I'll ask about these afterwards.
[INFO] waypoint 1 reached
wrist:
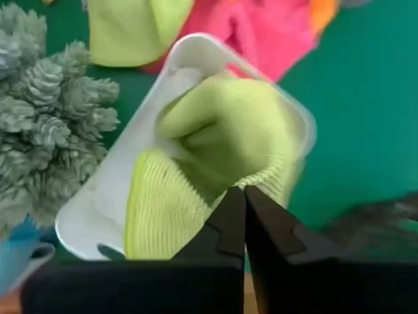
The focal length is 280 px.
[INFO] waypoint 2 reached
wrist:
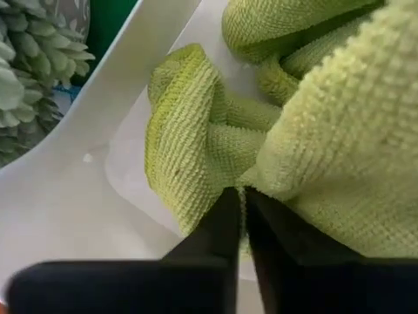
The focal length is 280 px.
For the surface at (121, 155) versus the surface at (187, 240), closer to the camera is the surface at (187, 240).
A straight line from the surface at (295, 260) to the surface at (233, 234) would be 1.6 centimeters long.
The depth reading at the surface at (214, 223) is 7.4 centimeters.
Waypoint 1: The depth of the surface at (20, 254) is 23.8 centimeters.
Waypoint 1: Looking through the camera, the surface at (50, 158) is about 18.0 centimeters away.
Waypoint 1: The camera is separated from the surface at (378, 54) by 34.8 centimeters.
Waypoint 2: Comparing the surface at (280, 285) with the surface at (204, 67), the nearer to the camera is the surface at (280, 285).
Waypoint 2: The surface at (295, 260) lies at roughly 5.8 centimeters from the camera.
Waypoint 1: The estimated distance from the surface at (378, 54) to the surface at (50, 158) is 37.9 centimeters.
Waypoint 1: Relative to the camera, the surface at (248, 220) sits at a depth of 8.6 centimeters.
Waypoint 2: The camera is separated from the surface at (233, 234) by 6.9 centimeters.
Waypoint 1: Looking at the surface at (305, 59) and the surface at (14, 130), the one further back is the surface at (305, 59).
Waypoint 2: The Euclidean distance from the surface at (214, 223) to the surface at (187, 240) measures 1.1 centimeters.
